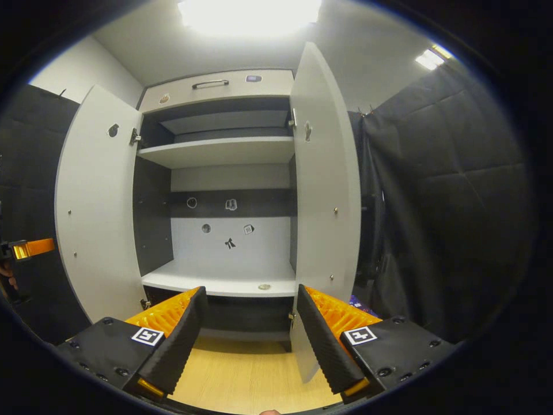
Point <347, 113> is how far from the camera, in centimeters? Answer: 18.7 cm
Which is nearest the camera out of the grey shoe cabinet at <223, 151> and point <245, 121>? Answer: the grey shoe cabinet at <223, 151>
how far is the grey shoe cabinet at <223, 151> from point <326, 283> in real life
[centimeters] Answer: 48.0 cm
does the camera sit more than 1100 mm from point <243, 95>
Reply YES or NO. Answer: NO
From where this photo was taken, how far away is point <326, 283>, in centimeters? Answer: 24.2 cm
